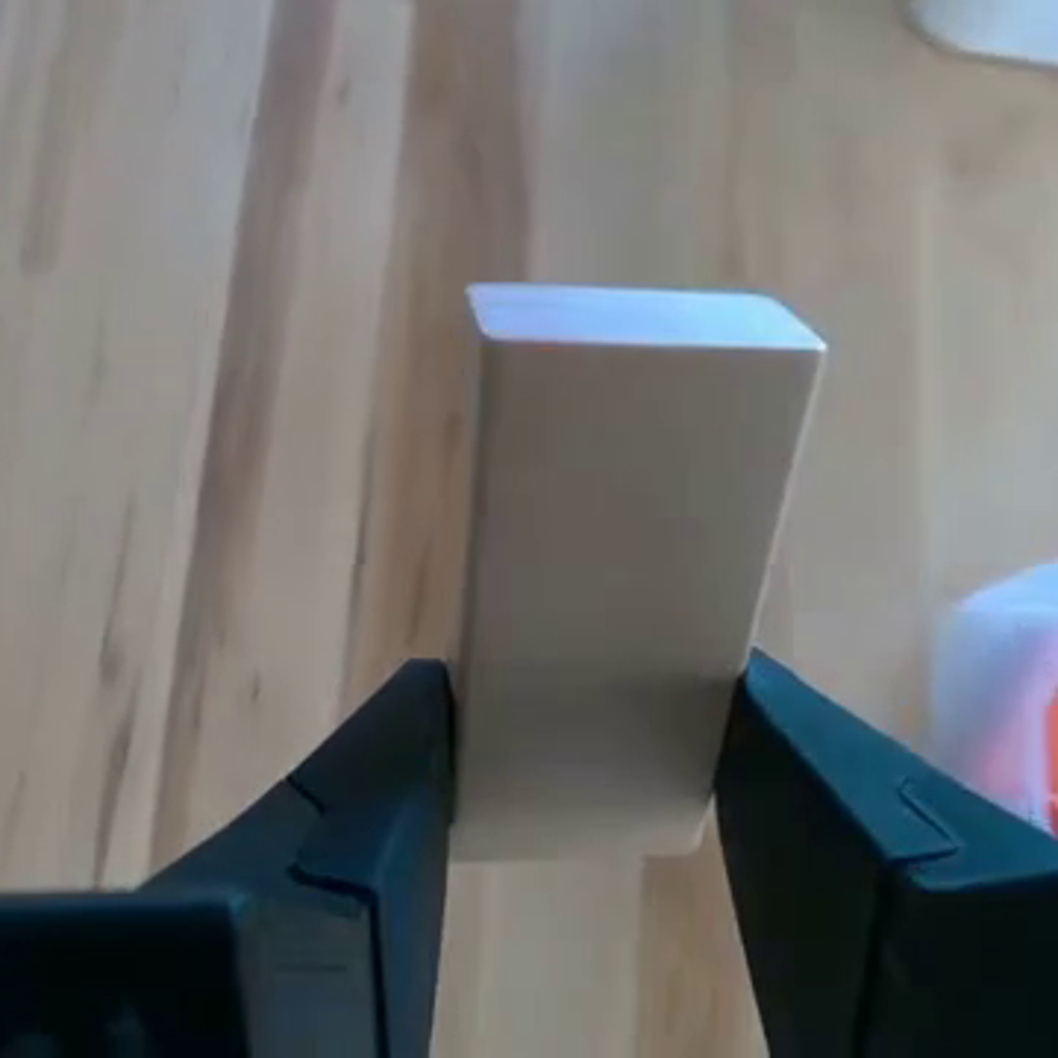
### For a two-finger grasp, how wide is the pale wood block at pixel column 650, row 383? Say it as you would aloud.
thirty-one millimetres

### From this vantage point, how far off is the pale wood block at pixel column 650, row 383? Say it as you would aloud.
ninety millimetres

